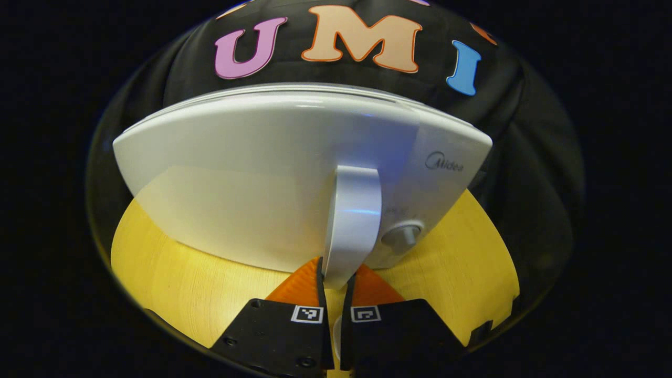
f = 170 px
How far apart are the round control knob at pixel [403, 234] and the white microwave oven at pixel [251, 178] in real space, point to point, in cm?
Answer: 12.0 cm
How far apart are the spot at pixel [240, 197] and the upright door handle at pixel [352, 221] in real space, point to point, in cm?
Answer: 7.6 cm
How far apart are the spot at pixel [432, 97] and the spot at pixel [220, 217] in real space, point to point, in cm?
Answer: 64.1 cm
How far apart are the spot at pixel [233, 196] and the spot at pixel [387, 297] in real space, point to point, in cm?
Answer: 12.3 cm
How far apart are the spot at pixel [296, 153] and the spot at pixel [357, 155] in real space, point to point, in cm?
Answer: 2.8 cm
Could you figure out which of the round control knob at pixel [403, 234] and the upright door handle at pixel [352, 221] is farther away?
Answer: The round control knob
